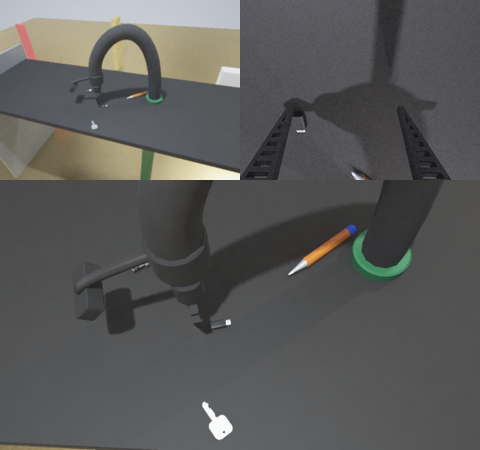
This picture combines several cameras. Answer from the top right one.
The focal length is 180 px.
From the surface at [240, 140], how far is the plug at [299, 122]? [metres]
0.087 metres
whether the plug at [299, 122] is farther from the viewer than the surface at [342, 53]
Yes
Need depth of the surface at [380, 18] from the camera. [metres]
0.099 metres
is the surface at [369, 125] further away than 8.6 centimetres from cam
Yes
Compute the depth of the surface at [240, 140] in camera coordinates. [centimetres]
18.8 centimetres
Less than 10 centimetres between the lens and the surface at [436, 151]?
No
